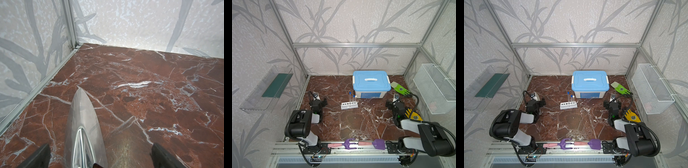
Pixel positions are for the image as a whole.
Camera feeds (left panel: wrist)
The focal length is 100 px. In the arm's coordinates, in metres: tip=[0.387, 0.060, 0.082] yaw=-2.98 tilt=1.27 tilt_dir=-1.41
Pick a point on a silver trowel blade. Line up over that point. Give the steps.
Silver trowel blade: pixel (84, 126)
Where the gripper would land: (100, 166)
Offset right in the image: about -0.026 m
Offset up in the image: about 0.049 m
Image right, in the arm's axes = (cos(yaw), sin(yaw)) = (cos(-2.98), sin(-2.98)) = (-0.987, -0.161)
Image up, in the arm's axes = (-sin(yaw), cos(yaw)) = (0.161, -0.987)
Move = offset right * image right + offset up * image up = -0.026 * (-0.987, -0.161) + 0.049 * (0.161, -0.987) = (0.034, -0.044) m
Goal = tip + move = (0.387, 0.060) + (0.034, -0.044) = (0.421, 0.016) m
Distance to move = sqrt(0.034^2 + (-0.044)^2) = 0.056 m
Lined up to begin with (within 0.02 m)? 0.056 >= 0.02, so no
